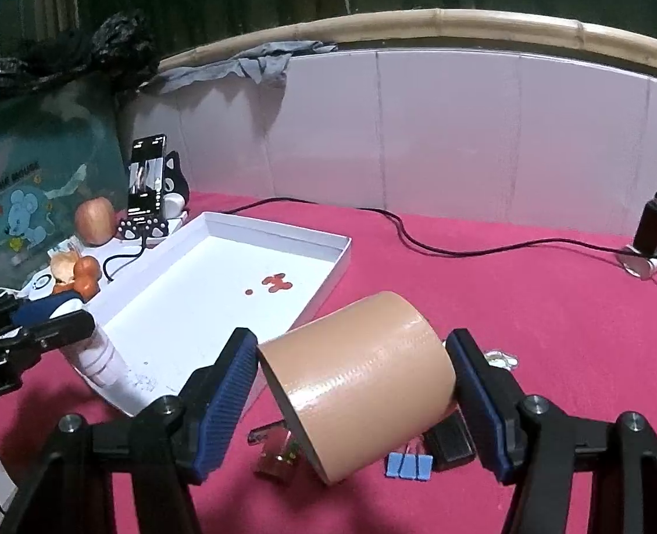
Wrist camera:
depth of the spot at (595, 407)
Use a full sentence.
The range from the camera to the spot at (595, 407) is 22.8 cm.
Find the real distance, not the image one, between the cup at (102, 361) and the spot at (265, 475). Use a full sentence.
The real-world distance between the cup at (102, 361) and the spot at (265, 475) is approximately 14.6 cm.
For my depth test, please say which of the tiled wall at (471, 138) and the cup at (102, 361) is the farther object. Use a full sentence.
In this photo, of the tiled wall at (471, 138) and the cup at (102, 361), the more distant one is the tiled wall.
How far off is the tan tape roll at (364, 379) from whoever took this picture? Use a full sentence.
The depth at the tan tape roll at (364, 379) is 9.0 cm.
i need the depth for the spot at (204, 352)
Use a full sentence.
Looking through the camera, the spot at (204, 352) is about 35.0 cm away.
Depth order question: does the spot at (502, 280) come after the spot at (265, 475) going away from the camera? Reply YES or NO.
YES
Need depth of the spot at (609, 278) from the camera. Tell me briefly.
The spot at (609, 278) sits 34.8 cm from the camera.
